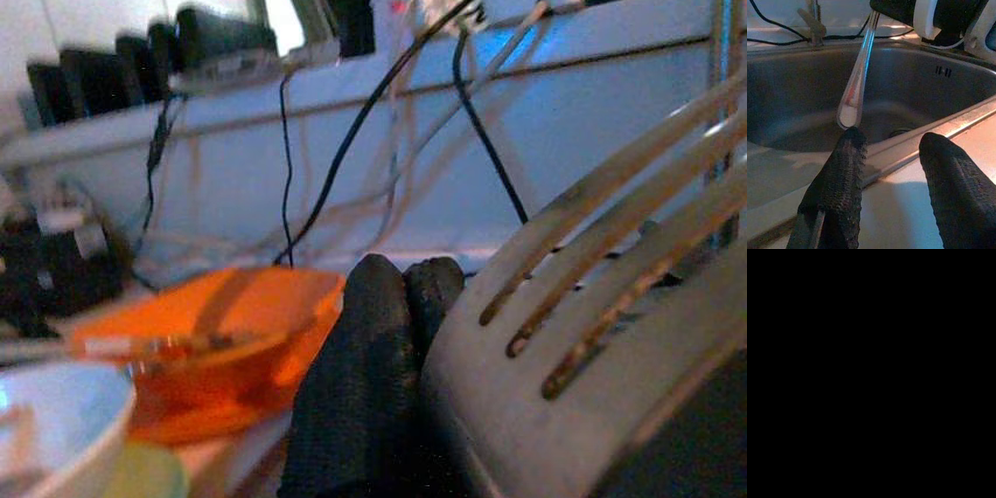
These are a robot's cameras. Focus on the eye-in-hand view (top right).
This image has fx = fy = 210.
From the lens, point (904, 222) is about 0.111 m away.
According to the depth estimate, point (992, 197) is 0.060 m from the camera.
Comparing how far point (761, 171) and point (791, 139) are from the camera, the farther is point (791, 139).
